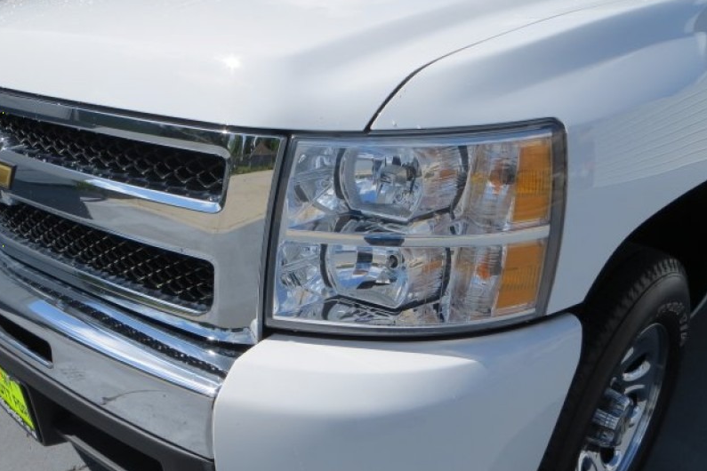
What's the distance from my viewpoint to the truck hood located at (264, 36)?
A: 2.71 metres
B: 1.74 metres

B

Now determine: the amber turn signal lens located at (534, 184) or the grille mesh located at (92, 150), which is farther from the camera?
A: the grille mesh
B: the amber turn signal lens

A

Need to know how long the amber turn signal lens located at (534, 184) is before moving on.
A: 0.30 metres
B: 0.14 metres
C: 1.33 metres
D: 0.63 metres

B

